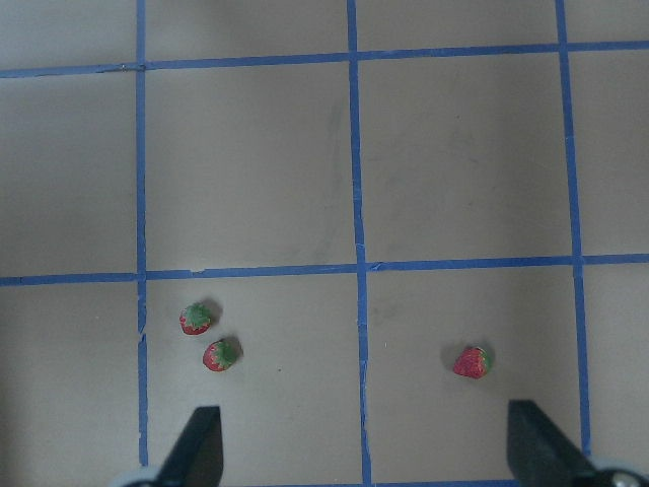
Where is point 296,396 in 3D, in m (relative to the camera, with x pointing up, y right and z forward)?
(-0.164, -0.032, 0.511)

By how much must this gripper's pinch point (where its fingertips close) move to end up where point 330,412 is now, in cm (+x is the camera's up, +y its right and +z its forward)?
(-12.3, -0.8, 34.9)

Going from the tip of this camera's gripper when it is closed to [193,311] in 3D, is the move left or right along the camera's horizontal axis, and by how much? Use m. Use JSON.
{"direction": "left", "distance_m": 0.151}

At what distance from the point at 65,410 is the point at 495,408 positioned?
468 mm

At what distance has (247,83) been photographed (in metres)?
0.532

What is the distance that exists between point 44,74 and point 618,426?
0.748 m

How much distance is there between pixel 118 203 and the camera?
0.527 metres

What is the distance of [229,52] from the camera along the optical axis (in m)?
0.535

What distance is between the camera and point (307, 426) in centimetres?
50.9

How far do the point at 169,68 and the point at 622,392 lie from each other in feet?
2.013

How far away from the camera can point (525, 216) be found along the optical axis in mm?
518

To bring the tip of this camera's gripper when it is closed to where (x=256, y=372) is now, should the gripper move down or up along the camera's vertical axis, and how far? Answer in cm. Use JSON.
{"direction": "down", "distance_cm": 8.1}

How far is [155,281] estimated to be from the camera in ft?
1.711

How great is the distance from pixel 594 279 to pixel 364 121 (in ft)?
1.004

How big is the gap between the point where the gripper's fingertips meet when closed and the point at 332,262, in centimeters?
36.1

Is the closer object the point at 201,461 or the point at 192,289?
the point at 201,461

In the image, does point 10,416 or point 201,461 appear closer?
point 201,461

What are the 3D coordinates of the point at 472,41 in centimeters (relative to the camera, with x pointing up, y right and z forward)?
(23.0, 16.5, 53.0)

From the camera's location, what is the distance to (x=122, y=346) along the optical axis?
0.518 metres

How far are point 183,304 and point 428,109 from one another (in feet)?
1.145

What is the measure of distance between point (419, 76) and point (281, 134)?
0.168m

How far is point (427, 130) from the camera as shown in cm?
52.5

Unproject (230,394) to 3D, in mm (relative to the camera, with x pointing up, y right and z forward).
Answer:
(-162, -104, 513)

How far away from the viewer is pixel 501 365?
0.510 m
